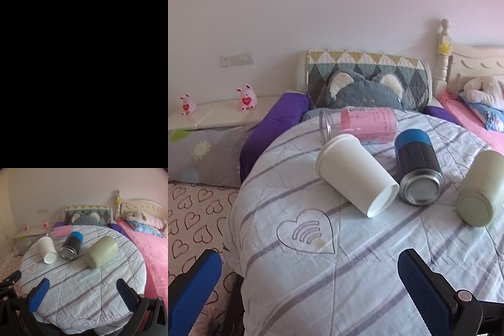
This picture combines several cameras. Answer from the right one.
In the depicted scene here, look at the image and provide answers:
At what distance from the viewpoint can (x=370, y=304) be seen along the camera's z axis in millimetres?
169

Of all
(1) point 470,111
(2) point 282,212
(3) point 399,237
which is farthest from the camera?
(1) point 470,111

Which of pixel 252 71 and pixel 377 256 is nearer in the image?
pixel 377 256

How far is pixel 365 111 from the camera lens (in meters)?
0.37

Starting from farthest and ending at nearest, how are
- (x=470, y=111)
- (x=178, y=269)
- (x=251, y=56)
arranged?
(x=251, y=56)
(x=470, y=111)
(x=178, y=269)

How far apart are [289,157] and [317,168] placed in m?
0.10

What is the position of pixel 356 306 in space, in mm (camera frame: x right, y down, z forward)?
(23, 128, 169)

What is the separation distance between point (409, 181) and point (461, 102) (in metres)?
1.24

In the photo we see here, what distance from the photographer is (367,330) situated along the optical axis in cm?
15.0

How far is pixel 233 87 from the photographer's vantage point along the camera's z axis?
4.359ft

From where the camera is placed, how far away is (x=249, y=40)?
1138 mm

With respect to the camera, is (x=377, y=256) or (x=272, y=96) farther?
(x=272, y=96)

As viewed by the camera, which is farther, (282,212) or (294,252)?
(282,212)

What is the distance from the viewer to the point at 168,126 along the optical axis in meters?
1.13

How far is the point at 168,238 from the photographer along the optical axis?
65.3 cm

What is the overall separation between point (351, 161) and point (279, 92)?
4.177ft

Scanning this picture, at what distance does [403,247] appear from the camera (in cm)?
22.4

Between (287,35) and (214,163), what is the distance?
2.932 feet

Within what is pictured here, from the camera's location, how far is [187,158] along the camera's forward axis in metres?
0.91

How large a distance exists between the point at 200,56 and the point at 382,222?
5.405ft

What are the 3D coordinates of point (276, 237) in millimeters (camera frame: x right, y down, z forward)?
(-68, 79, 226)

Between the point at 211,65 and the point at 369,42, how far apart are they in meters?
1.09

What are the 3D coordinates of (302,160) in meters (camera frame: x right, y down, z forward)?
(-0.054, -0.012, 0.345)
